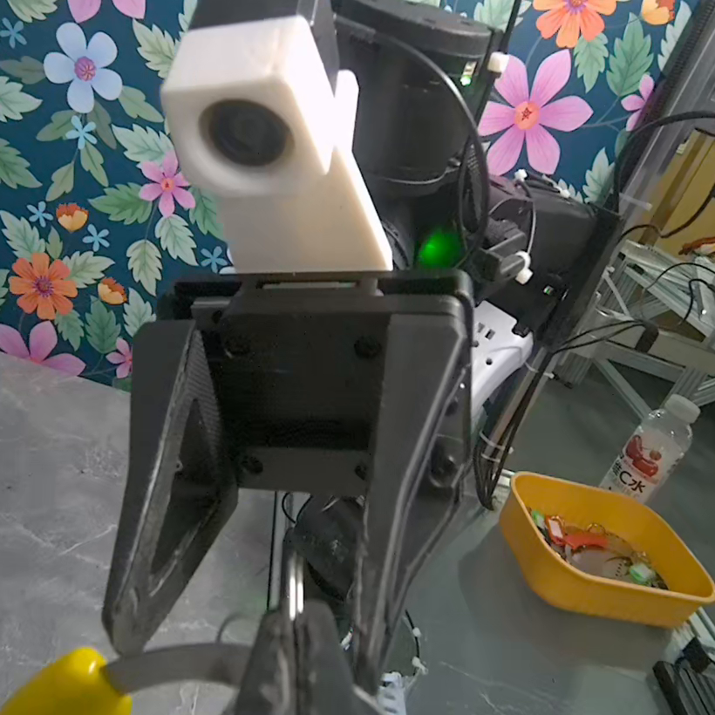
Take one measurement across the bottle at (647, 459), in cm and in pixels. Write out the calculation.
True span ≈ 15.2 cm
Edges: (625, 492), (689, 400)
Span in the image = √((689 - 625)² + (492 - 400)²) = 112 px
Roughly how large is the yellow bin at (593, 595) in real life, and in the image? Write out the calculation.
True span ≈ 26.0 cm
Edges: (502, 530), (711, 579)
Span in the image = √((711 - 502)² + (579 - 530)²) = 215 px
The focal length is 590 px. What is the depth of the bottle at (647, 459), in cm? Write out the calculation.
Distance = focal length · true span / span in the image = 590 · 15.2 / 112 = 80.1 cm
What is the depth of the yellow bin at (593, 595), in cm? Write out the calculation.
Distance = focal length · true span / span in the image = 590 · 26.0 / 215 = 71.3 cm
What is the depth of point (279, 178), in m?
0.153
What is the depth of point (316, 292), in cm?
19.3
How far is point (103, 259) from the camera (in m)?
0.765
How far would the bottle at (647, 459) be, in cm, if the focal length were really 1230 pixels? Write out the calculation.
Distance = focal length · true span / span in the image = 1230 · 15.2 / 112 = 166.9 cm
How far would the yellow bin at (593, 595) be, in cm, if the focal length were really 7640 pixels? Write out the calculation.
Distance = focal length · true span / span in the image = 7640 · 26.0 / 215 = 923.9 cm
